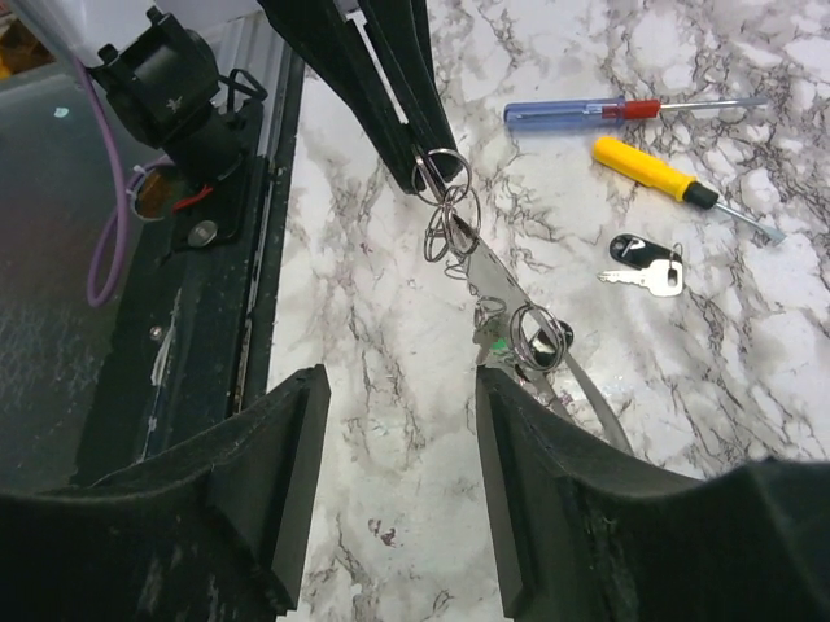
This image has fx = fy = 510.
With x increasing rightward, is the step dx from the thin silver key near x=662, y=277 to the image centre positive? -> No.
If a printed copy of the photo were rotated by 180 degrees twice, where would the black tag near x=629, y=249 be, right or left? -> Right.
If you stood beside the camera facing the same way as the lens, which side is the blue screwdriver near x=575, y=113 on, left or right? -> Right.
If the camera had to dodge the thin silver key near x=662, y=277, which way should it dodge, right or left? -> Left.
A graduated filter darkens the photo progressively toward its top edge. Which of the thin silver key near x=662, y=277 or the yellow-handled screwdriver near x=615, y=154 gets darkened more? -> The yellow-handled screwdriver.
